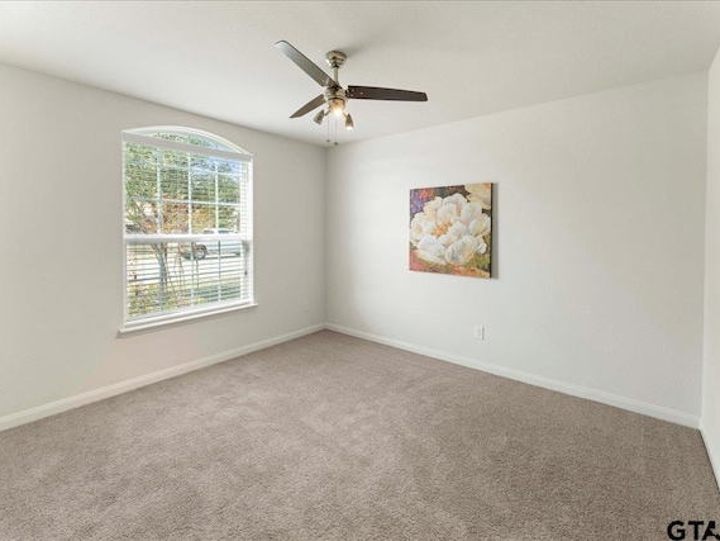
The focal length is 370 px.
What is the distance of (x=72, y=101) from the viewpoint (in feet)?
9.29

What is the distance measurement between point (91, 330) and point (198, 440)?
136cm

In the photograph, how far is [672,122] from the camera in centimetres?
254

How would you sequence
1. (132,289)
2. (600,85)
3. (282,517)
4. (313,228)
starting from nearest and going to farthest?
1. (282,517)
2. (600,85)
3. (132,289)
4. (313,228)

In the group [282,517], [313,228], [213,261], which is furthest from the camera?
[313,228]

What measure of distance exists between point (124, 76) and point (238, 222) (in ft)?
5.45

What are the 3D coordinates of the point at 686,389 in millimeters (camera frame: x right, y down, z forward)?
(2293, 835, 2565)

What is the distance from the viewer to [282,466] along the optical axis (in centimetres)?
216

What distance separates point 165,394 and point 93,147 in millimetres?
2034

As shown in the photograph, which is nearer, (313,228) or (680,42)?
(680,42)

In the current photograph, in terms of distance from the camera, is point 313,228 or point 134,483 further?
point 313,228

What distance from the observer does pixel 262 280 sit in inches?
169

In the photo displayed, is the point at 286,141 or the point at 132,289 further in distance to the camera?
the point at 286,141

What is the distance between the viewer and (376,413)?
279 cm

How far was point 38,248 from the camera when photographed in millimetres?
2725

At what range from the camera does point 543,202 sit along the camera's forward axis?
3.18 m

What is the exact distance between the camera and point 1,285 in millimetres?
2580

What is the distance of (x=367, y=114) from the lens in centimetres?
351

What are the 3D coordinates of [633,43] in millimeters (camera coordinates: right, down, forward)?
(1579, -1307, 2117)

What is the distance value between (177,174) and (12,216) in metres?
1.26

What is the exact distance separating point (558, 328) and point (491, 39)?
2290mm

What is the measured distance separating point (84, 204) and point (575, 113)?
3915 millimetres

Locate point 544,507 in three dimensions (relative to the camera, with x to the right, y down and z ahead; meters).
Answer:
(0.91, 1.16, 1.81)
